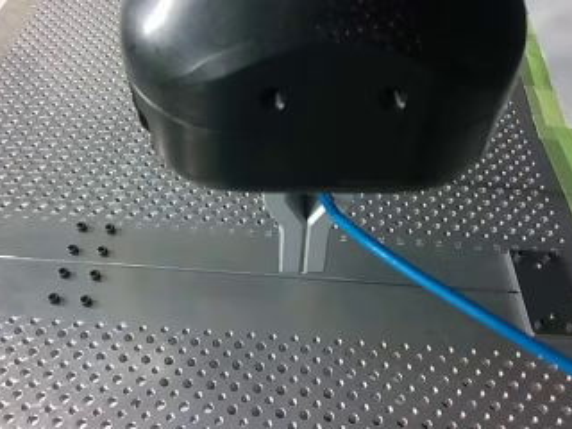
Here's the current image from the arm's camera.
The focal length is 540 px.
Question: Quick one: depth of the spot at <471, 236>? Round it. Tell me briefly.
Answer: Measured from the camera, the spot at <471, 236> is 59 centimetres away.

Question: Quick one: depth of the spot at <92, 269>? Round it. Tell me briefly.
Answer: Measured from the camera, the spot at <92, 269> is 53 centimetres away.

Question: Quick one: depth of the spot at <388, 333>? Round it. Tell me briefly.
Answer: Measured from the camera, the spot at <388, 333> is 50 centimetres away.

